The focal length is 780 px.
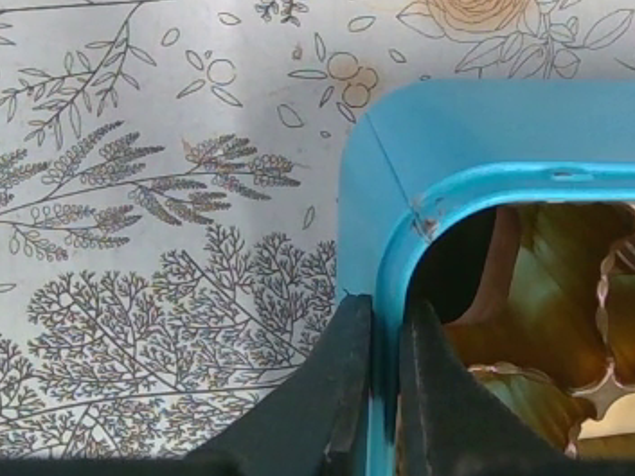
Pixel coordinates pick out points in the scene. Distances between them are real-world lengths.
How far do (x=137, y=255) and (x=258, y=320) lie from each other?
0.135 ft

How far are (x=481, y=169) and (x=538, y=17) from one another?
0.136 meters

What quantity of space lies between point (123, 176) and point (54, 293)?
0.132ft

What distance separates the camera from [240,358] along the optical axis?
0.246 metres

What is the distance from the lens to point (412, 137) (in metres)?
0.148

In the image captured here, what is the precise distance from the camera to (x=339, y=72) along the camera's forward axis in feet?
0.778

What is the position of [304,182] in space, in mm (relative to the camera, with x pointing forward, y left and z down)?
(240, 3, -17)

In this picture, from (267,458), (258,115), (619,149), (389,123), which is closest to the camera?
(267,458)

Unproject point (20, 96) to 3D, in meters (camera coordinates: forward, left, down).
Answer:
(0.231, 0.084, -0.041)

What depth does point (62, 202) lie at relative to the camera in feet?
0.773

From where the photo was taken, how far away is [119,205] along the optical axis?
23.7 cm

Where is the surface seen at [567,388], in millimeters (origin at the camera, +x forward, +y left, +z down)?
(169, -56, 34)

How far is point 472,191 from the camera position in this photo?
0.406 feet

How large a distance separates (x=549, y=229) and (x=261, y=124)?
0.100m

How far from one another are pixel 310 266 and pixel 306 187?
0.025m

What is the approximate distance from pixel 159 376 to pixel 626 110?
15.9 centimetres

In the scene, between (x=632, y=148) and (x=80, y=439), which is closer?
(x=632, y=148)

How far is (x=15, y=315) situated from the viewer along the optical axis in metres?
0.239

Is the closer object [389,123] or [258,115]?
[389,123]

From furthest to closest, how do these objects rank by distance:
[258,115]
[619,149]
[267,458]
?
[258,115] → [619,149] → [267,458]

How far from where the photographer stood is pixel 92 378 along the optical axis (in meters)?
0.243

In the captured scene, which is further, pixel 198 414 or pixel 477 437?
pixel 198 414

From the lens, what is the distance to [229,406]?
24.8 cm
